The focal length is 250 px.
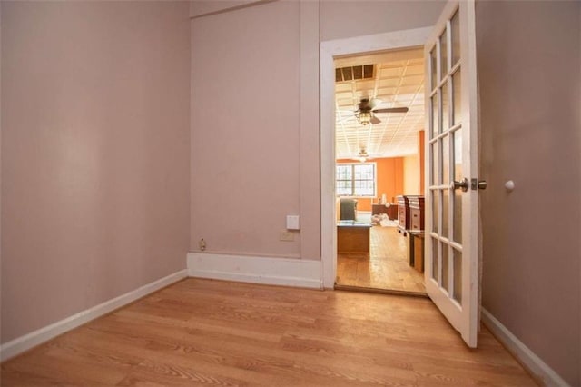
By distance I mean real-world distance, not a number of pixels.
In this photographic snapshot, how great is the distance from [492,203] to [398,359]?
1020 millimetres

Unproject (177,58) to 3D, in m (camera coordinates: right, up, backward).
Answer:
(-1.03, 1.23, -2.27)

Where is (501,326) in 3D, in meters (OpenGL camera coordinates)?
(1.15, -0.72, -1.36)

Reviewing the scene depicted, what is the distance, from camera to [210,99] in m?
2.40

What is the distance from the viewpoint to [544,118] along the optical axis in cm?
108

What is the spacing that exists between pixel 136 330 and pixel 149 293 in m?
0.57

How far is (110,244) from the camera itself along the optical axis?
1680 millimetres

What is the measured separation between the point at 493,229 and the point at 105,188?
2.42 meters

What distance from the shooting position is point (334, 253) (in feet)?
7.06

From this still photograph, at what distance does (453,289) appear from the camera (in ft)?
4.92

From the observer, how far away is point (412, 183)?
9.18 meters

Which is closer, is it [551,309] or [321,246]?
[551,309]

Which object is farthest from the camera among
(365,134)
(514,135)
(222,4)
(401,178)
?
(401,178)

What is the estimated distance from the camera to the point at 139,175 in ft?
6.22

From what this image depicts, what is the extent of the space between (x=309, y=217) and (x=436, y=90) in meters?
1.33

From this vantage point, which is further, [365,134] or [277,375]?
[365,134]

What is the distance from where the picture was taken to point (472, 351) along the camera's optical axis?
1261 mm

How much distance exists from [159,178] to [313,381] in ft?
5.97

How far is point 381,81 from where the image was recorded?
3.48 metres

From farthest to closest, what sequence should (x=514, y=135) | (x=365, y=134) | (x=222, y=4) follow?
(x=365, y=134) → (x=222, y=4) → (x=514, y=135)

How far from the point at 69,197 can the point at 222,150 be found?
3.95 feet

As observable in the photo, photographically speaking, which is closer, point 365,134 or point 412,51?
point 412,51

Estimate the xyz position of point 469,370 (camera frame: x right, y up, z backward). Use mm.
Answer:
(804, -792, -1121)
